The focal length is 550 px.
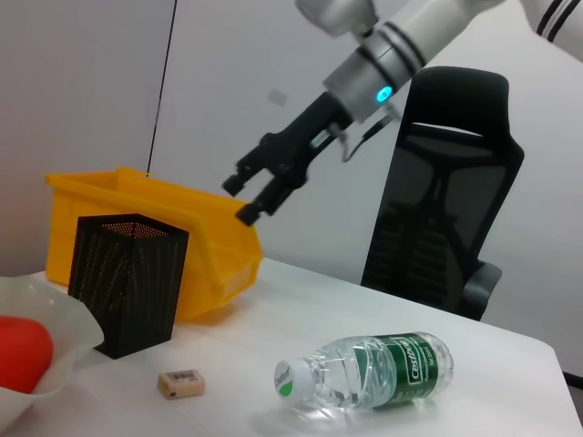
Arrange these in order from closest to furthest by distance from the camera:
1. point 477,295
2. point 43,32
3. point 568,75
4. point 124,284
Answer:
point 124,284 → point 43,32 → point 477,295 → point 568,75

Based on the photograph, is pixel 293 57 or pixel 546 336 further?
pixel 546 336

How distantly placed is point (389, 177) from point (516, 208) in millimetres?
848

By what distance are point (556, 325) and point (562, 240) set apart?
38.6 cm

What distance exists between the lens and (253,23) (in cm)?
88.7

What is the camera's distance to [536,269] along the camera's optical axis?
243.7 cm

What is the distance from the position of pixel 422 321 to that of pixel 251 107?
16.96 inches

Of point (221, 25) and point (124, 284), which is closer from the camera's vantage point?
point (124, 284)

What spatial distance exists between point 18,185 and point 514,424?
59.1cm

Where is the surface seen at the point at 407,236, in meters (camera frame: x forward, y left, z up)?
(1.777, -0.392, -0.050)

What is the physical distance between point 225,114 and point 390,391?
58.4cm

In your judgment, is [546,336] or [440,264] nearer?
[440,264]

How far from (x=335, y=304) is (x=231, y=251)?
166mm

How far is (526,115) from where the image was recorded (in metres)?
2.307

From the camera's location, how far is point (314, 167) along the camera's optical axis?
0.902 metres

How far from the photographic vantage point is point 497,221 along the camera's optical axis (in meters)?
2.412

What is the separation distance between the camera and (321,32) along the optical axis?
87.0cm

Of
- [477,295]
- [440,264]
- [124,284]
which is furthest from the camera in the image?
[440,264]

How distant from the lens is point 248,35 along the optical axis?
0.892 m

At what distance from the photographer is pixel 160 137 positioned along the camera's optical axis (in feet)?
3.093

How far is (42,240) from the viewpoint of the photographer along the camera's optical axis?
2.380ft

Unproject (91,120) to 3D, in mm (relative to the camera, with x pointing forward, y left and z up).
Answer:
(767, 265, 138)

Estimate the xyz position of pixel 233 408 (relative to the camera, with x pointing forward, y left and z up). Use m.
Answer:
(0.441, 0.041, -0.149)
